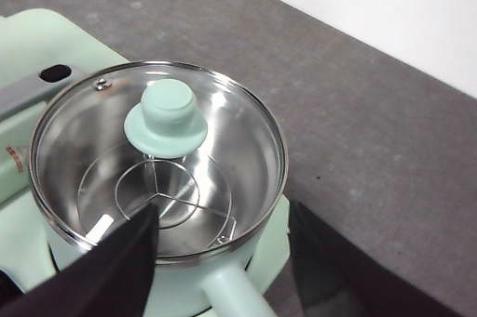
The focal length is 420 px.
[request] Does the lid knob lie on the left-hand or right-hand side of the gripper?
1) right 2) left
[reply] 2
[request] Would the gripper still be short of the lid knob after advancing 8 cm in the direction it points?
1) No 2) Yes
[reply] 2
